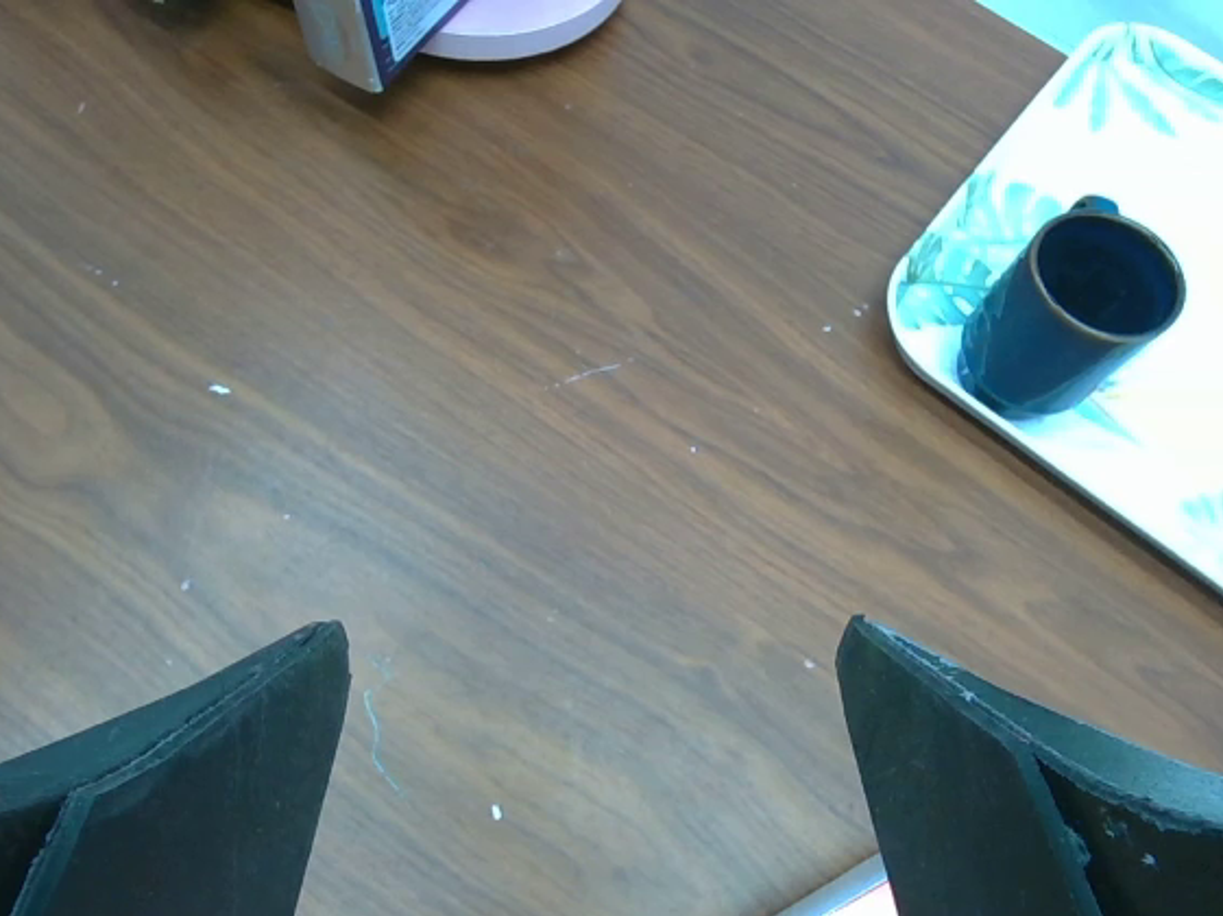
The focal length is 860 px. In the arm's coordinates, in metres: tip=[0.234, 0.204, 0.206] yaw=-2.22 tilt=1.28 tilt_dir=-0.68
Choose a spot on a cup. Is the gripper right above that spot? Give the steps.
Cup: pixel (1093, 288)
Where the gripper would land: (539, 781)
Gap right in the picture ≈ 0.232 m
Gap up in the picture ≈ 0.201 m
Picture right, in the arm's axes = (cos(yaw), sin(yaw)) = (cos(-2.22), sin(-2.22)) = (-0.605, -0.797)
Picture up, in the arm's axes = (-sin(yaw), cos(yaw)) = (0.797, -0.605)
Move = gap right × picture right + gap up × picture up = 0.232 × (-0.605, -0.797) + 0.201 × (0.797, -0.605) = (0.020, -0.307) m
Target = tip + move = (0.234, 0.204) + (0.020, -0.307) = (0.254, -0.103) m
Length of the move = √(0.020² + (-0.307)²) = 0.308 m
Lined up (within 0.02 m)? 0.308 ≥ 0.02, so no
